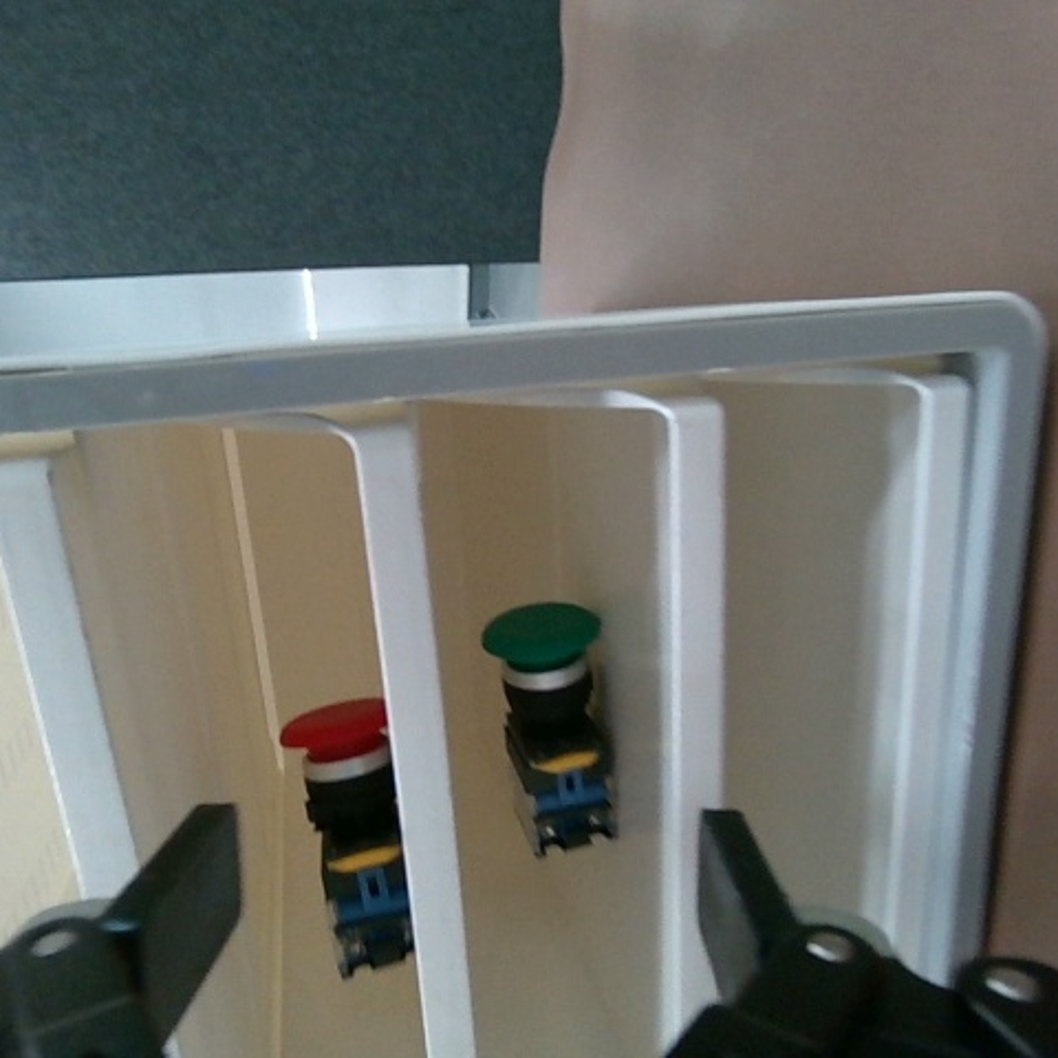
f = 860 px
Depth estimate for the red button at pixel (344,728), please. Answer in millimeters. 259
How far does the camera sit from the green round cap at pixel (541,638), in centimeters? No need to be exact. 28
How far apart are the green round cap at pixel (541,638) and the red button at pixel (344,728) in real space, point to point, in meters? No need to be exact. 0.07
